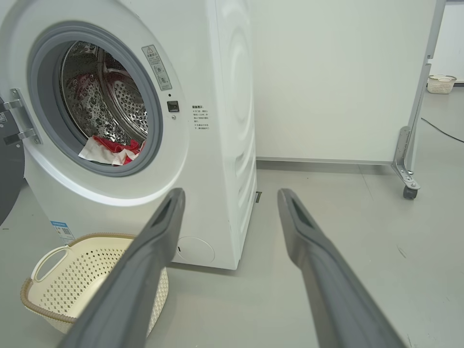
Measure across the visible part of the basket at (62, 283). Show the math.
Actual span ≈ 23.0 cm
Opposite edges: (40, 315), (98, 233)
Span in pixels = √((98 − 40)² + (315 − 233)²) = 100 px
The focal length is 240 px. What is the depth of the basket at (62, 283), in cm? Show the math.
Distance from the camera = focal length × actual span ÷ span in pixels = 240 × 23.0 ÷ 100 = 55.2 cm
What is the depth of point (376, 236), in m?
0.761
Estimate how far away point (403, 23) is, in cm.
74.6
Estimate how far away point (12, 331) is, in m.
0.578
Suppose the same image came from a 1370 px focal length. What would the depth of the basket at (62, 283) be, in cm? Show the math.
Distance from the camera = focal length × actual span ÷ span in pixels = 1370 × 23.0 ÷ 100 = 315.1 cm
